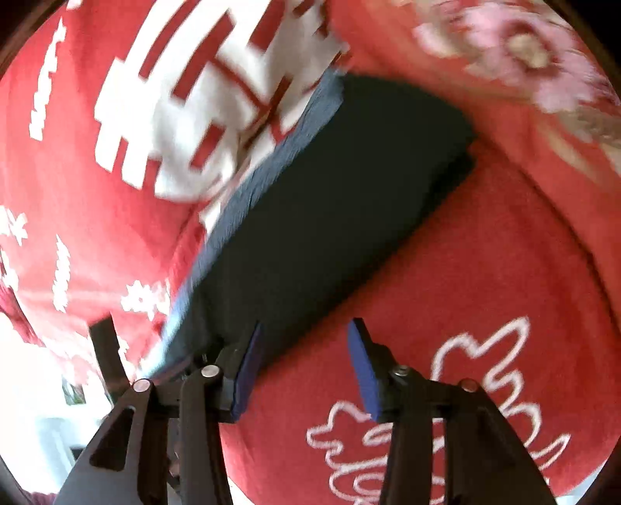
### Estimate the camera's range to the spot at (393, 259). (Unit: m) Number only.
0.135

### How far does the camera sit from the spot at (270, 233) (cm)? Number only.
19.6

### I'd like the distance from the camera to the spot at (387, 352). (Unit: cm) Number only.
8.9

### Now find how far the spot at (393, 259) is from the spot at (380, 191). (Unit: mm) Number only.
43

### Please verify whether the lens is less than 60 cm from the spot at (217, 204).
Yep.

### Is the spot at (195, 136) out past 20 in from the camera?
Nope.

